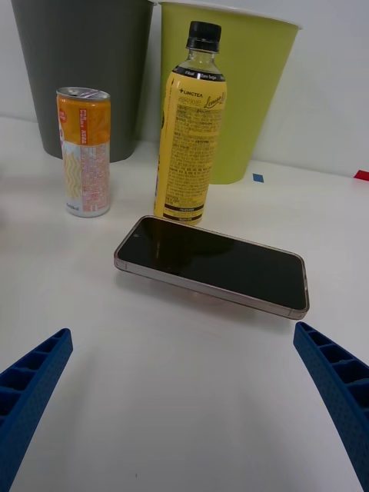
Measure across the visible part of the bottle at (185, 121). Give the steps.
Physical size ≈ 6.1 cm
Edge pixels: (163, 117), (220, 127)
Size in pixels = √((220 - 163)² + (127 - 117)²) = 58 px
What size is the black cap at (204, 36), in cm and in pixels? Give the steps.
Physical size ≈ 2.8 cm
Edge pixels: (189, 34), (219, 38)
Size in pixels = √((219 - 189)² + (38 - 34)²) = 30 px
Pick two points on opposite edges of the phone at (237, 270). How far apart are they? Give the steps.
Physical size ≈ 16.2 cm
Edge pixels: (125, 238), (307, 290)
Size in pixels = √((307 - 125)² + (290 - 238)²) = 189 px
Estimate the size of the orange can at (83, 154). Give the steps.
Physical size ≈ 13.8 cm
Edge pixels: (83, 88), (83, 216)
Size in pixels = 216 - 88 = 128 px
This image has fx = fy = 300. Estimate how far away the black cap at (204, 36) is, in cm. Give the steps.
Distance = focal length × physical size / size in pixels = 300 × 2.8 / 30 = 28.0 cm
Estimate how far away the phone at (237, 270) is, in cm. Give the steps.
Distance = focal length × physical size / size in pixels = 300 × 16.2 / 189 = 25.7 cm
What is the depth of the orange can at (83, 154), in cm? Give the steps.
Distance = focal length × physical size / size in pixels = 300 × 13.8 / 128 = 32.3 cm
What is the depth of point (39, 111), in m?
0.461
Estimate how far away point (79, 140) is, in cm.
30.3
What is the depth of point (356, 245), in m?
0.405
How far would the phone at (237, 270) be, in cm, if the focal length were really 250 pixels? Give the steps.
Distance = focal length × physical size / size in pixels = 250 × 16.2 / 189 = 21.4 cm
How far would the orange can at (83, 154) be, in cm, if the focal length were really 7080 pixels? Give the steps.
Distance = focal length × physical size / size in pixels = 7080 × 13.8 / 128 = 763.3 cm
